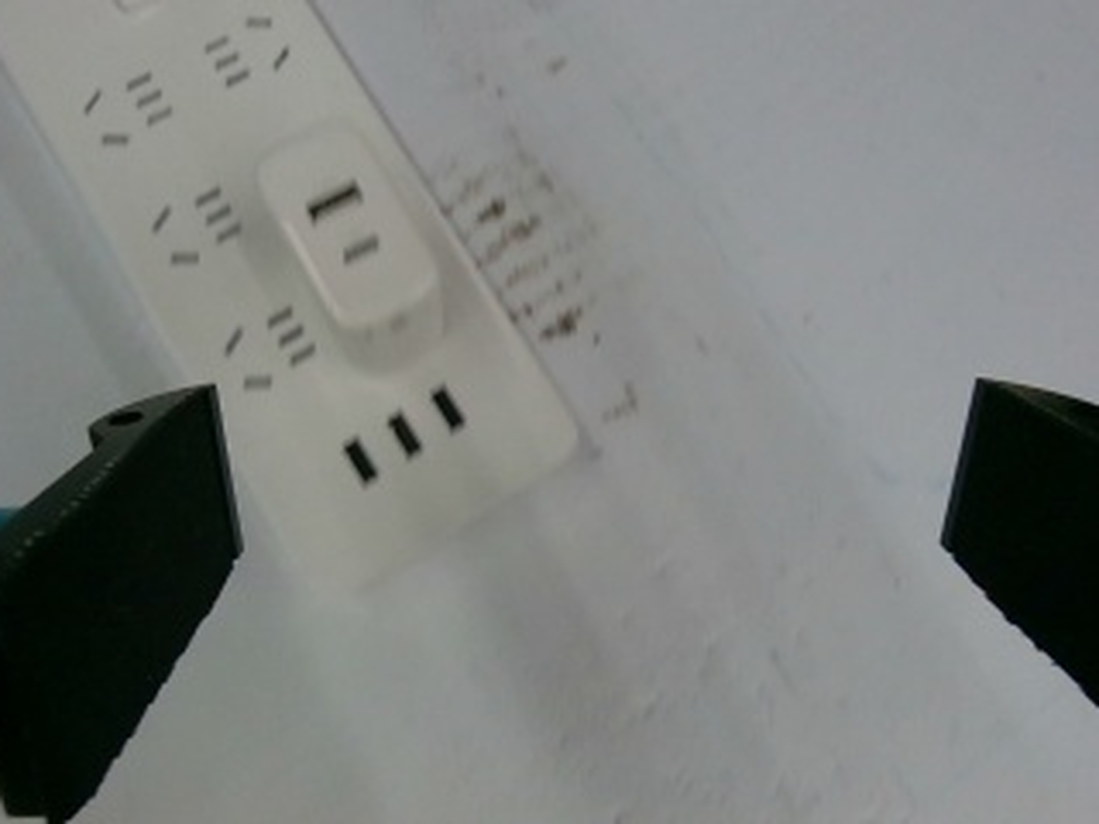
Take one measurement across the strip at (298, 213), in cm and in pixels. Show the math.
Real size ~ 8.5 cm
Edges: (148, 307), (402, 149)
Size in the image = sqrt((402 - 148)**2 + (307 - 149)**2) = 299 px
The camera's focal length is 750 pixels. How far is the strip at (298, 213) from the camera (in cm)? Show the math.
Distance from the camera = focal length * real size / size in the image = 750 * 8.5 / 299 = 21.3 cm
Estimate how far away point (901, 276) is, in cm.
26.1
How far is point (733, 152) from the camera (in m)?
0.264
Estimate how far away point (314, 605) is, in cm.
22.3
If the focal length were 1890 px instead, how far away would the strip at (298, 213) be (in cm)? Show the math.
Distance from the camera = focal length * real size / size in the image = 1890 * 8.5 / 299 = 53.7 cm
